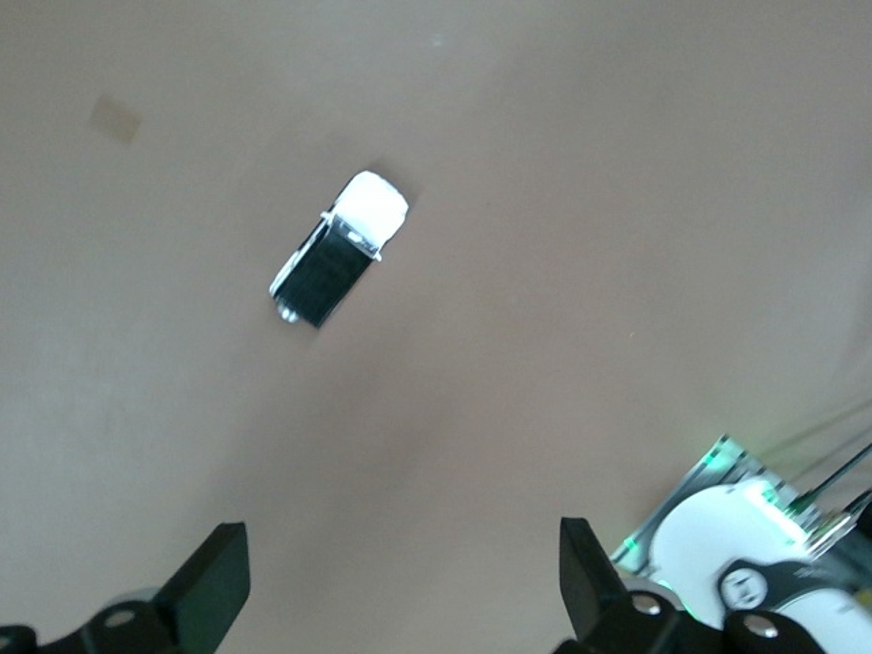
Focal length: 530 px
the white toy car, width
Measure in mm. 49
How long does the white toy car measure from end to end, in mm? 137
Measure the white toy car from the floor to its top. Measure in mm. 42
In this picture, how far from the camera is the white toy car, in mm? 403
